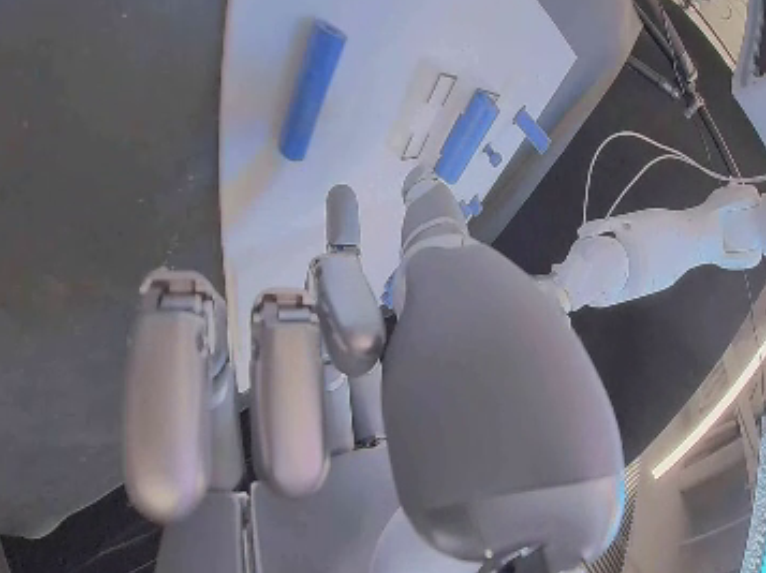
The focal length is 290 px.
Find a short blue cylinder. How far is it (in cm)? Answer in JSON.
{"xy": [325, 43], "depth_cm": 9.6}
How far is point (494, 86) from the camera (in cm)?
21.9
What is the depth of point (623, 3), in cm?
27.1
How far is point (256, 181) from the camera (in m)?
0.135
